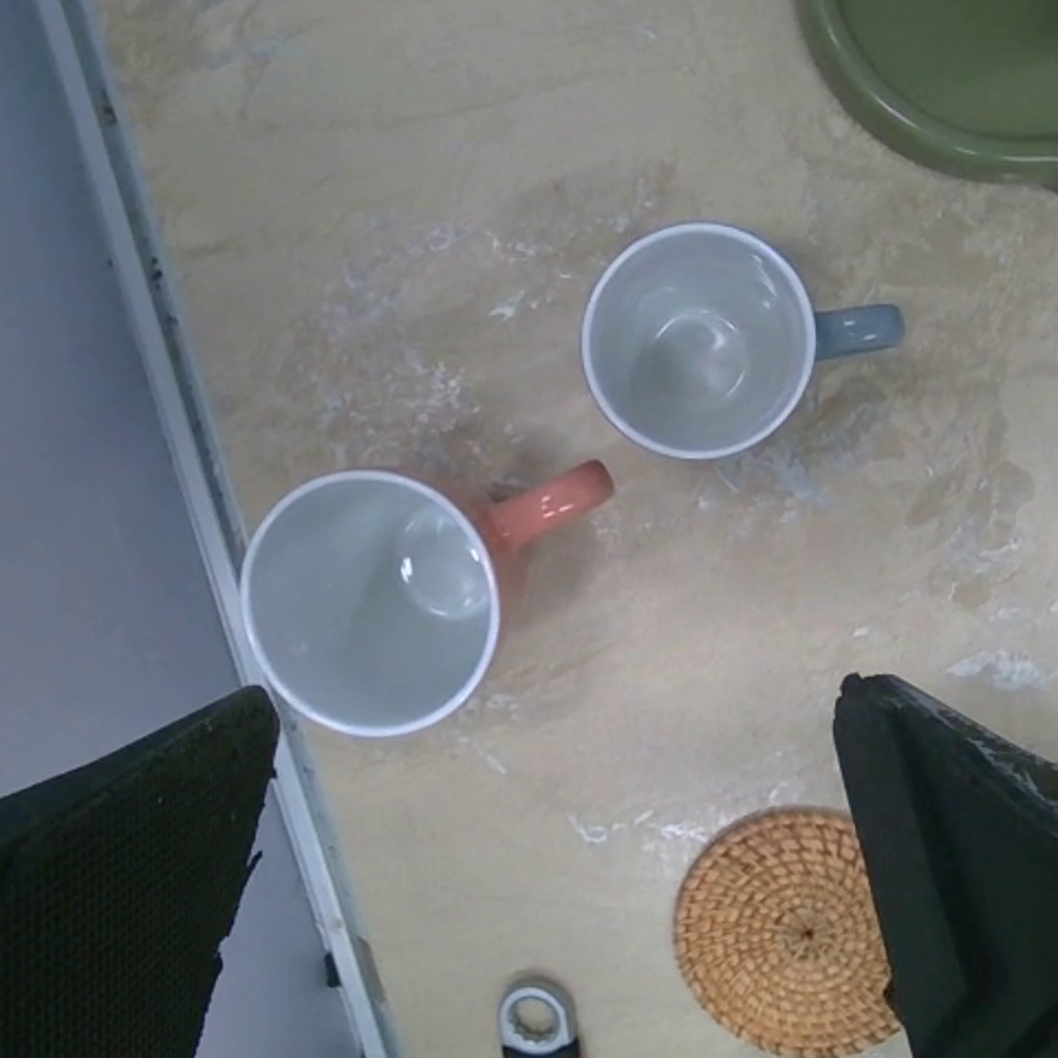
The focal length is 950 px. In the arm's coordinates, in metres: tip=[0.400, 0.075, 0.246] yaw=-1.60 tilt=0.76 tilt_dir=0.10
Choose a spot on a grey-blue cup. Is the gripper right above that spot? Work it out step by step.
Grey-blue cup: at (706, 336)
Going straight down, the gripper lands at: (669, 555)
Offset right in the image ~ 0.014 m
Offset up in the image ~ 0.084 m
Image right, in the arm's axes = (cos(yaw), sin(yaw)) = (cos(-1.60), sin(-1.60)) = (-0.029, -1.000)
Image up, in the arm's axes = (-sin(yaw), cos(yaw)) = (1.000, -0.029)
Move = offset right * image right + offset up * image up = 0.014 * (-0.029, -1.000) + 0.084 * (1.000, -0.029) = (0.084, -0.016) m
Target = tip + move = (0.400, 0.075) + (0.084, -0.016) = (0.484, 0.059) m
Distance to move = sqrt(0.084**2 + (-0.016)**2) = 0.086 m
Lined up (within 0.02 m)? 0.086 >= 0.02, so no
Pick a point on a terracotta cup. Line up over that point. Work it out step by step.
Terracotta cup: at (389, 552)
Going straight down, the gripper lands at: (669, 555)
Offset right in the image ~ -0.111 m
Offset up in the image ~ 0.001 m
Image right, in the arm's axes = (cos(yaw), sin(yaw)) = (cos(-1.60), sin(-1.60)) = (-0.029, -1.000)
Image up, in the arm's axes = (-sin(yaw), cos(yaw)) = (1.000, -0.029)
Move = offset right * image right + offset up * image up = -0.111 * (-0.029, -1.000) + 0.001 * (1.000, -0.029) = (0.004, 0.111) m
Target = tip + move = (0.400, 0.075) + (0.004, 0.111) = (0.404, 0.186) m
Distance to move = sqrt(0.004**2 + 0.111**2) = 0.111 m
Lined up to begin with (within 0.02 m)? 0.111 >= 0.02, so no
